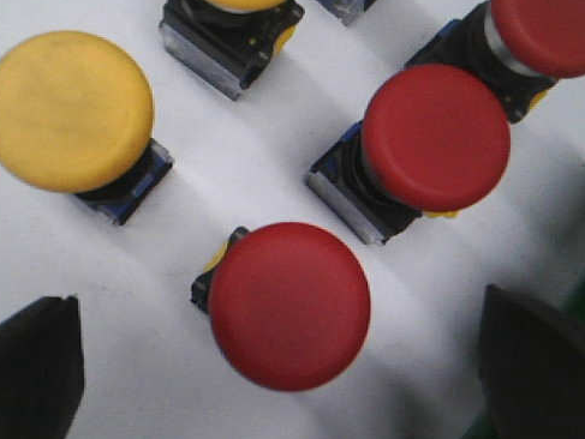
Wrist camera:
farther target (the spot at pixel (427, 97), the spot at pixel (559, 262)): the spot at pixel (559, 262)
shallower of the spot at pixel (499, 132) and the spot at pixel (473, 347): the spot at pixel (499, 132)
the spot at pixel (181, 149) depth (from camera): 8.3 inches
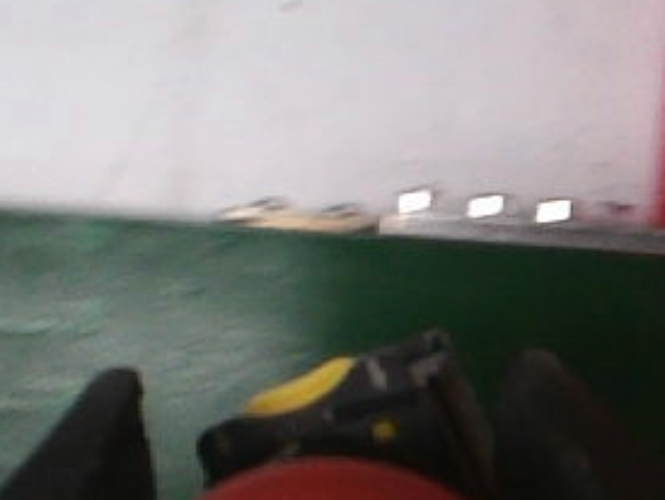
farther target (the spot at pixel (448, 380), the spot at pixel (30, 83)): the spot at pixel (30, 83)
shallower of the spot at pixel (617, 182) and the spot at pixel (286, 286): the spot at pixel (286, 286)
the spot at pixel (414, 332) depth (from camera): 9.2 inches
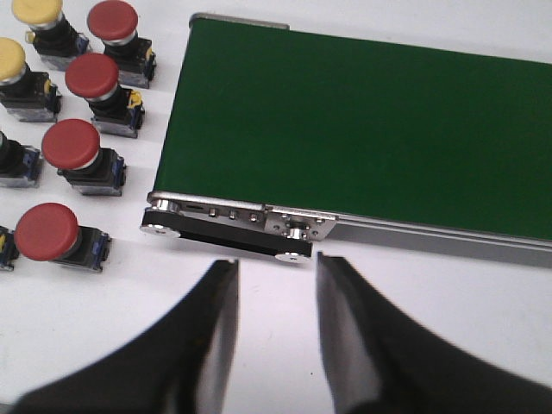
farther target (the spot at pixel (179, 359), the spot at pixel (248, 141)): the spot at pixel (248, 141)
the spot at pixel (304, 178) depth (from camera): 11.7 inches
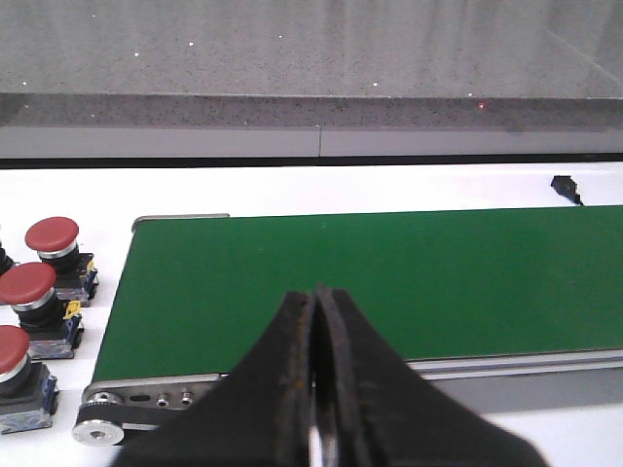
farther target (the spot at pixel (205, 360), the spot at pixel (534, 273)): the spot at pixel (534, 273)
the spot at pixel (406, 95) depth (from camera): 21.6 inches
